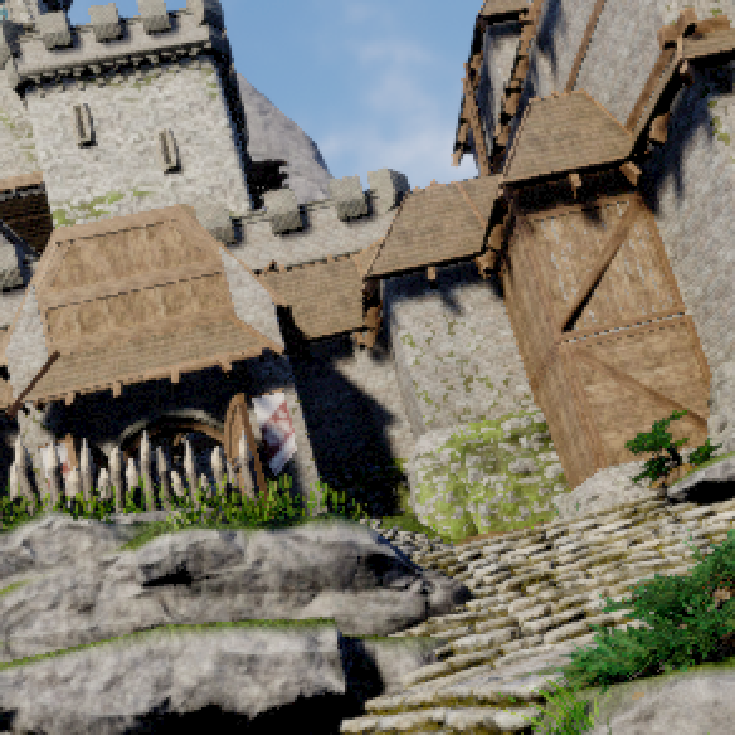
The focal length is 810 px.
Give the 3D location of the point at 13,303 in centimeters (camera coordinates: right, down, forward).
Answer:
(-1476, -231, 3675)

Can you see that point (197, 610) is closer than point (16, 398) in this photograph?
Yes

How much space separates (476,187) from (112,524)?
1552cm

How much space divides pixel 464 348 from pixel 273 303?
192 inches

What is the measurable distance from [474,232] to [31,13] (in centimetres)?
4011

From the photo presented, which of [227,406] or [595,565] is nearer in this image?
[595,565]

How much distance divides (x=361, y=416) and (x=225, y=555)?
1212 centimetres

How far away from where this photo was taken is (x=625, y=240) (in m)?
18.2

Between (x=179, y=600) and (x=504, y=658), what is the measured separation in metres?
4.49

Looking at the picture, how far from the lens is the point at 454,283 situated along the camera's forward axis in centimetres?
2110

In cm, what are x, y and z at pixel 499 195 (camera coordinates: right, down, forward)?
(289, -351, 1777)

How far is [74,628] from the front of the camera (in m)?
10.5

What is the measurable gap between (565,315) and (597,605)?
304 inches

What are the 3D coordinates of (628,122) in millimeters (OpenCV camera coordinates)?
(6045, -5446, 19129)

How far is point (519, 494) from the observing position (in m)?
18.6

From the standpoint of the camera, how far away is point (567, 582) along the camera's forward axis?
39.1ft

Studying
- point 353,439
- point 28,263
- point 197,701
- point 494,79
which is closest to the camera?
point 197,701

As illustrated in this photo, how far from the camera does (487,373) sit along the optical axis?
66.5 ft

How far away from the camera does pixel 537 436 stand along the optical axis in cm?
1925

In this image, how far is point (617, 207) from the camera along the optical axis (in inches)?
726

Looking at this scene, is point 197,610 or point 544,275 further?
point 544,275

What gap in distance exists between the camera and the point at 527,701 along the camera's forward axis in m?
6.12

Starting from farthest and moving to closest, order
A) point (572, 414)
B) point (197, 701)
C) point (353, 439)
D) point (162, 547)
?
point (353, 439) → point (572, 414) → point (162, 547) → point (197, 701)
